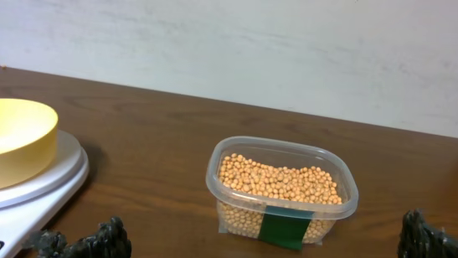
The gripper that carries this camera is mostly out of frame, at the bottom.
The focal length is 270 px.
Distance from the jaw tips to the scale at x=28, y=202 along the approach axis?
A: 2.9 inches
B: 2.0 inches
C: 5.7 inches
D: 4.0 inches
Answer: C: 5.7 inches
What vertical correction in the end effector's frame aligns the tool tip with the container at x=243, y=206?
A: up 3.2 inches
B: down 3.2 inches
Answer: B: down 3.2 inches
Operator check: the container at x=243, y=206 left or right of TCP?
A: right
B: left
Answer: B: left
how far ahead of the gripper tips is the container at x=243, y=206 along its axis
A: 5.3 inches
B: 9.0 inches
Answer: A: 5.3 inches
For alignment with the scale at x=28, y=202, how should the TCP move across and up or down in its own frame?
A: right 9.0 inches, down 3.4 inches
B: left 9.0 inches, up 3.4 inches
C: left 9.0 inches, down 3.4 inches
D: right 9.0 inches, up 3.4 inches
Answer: C: left 9.0 inches, down 3.4 inches
